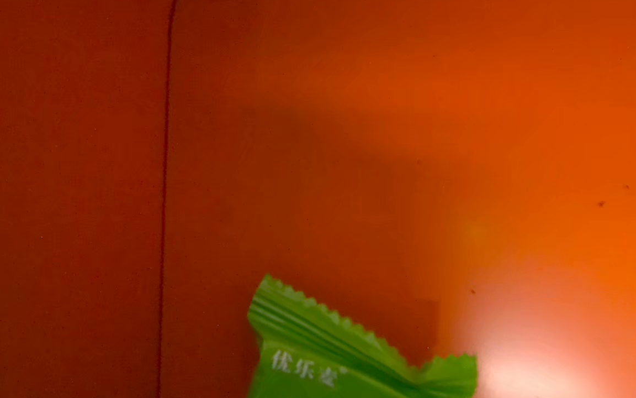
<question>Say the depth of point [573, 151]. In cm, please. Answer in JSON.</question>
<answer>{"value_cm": 8.5}</answer>
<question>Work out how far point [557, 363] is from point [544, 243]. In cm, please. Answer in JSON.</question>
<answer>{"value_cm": 2.8}</answer>
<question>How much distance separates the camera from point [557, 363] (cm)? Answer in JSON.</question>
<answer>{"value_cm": 9.1}</answer>
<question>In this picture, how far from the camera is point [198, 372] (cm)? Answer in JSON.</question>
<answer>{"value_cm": 10.1}</answer>
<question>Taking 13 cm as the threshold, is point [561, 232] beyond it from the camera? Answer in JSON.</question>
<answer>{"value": false}</answer>
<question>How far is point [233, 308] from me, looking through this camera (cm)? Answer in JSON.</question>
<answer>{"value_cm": 9.8}</answer>
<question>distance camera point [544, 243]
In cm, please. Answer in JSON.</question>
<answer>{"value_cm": 8.8}</answer>
